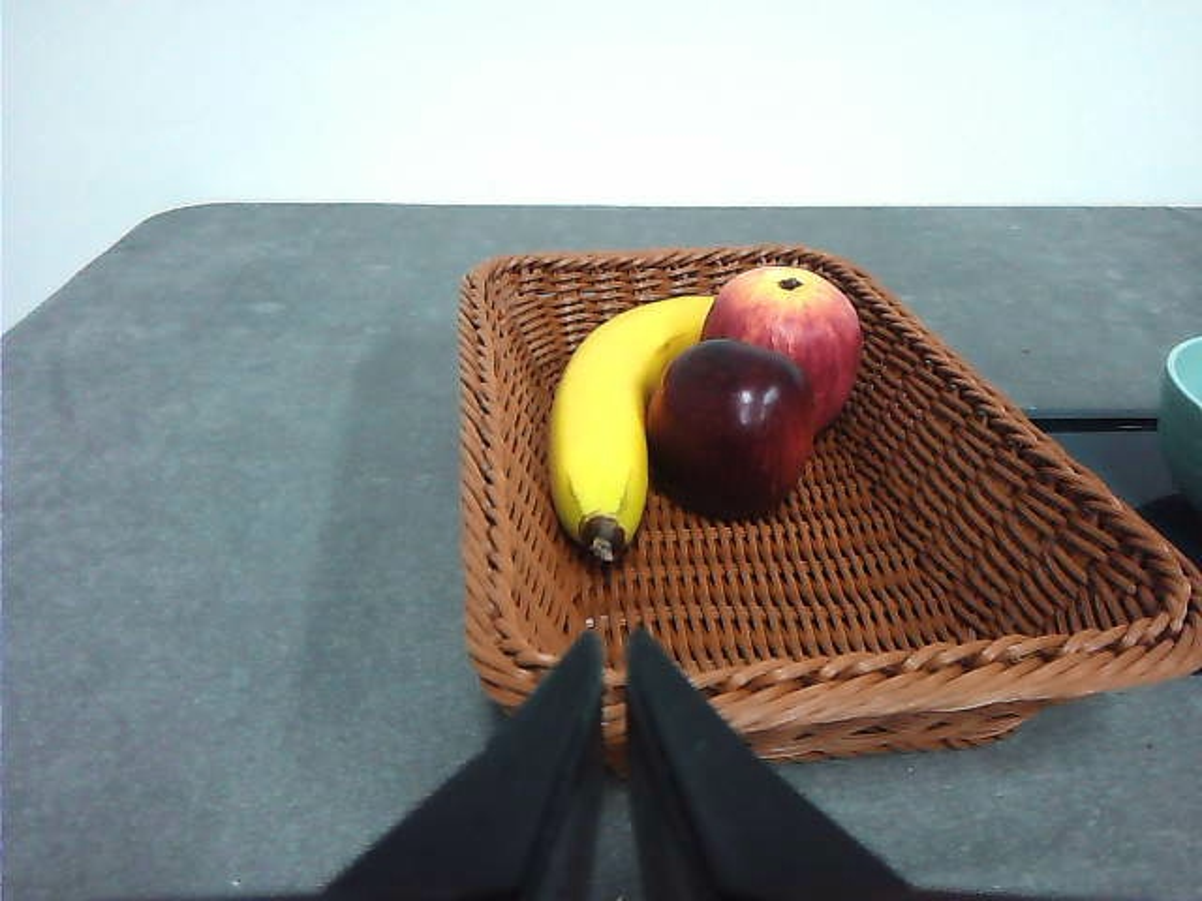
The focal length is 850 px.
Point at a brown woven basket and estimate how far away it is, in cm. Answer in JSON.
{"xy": [949, 580], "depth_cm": 29.7}
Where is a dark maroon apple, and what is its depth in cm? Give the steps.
Location: (733, 402)
Opposite edges: (731, 340), (731, 517)
Apparent span = 517 - 340 = 177 px
Physical span ~ 6.6 cm
Distance = focal length * physical span / apparent span = 850 * 6.6 / 177 = 31.7 cm
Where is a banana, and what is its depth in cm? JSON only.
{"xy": [615, 366], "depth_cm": 34.7}
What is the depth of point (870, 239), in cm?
65.7
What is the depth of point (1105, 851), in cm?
22.8
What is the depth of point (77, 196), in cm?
66.5
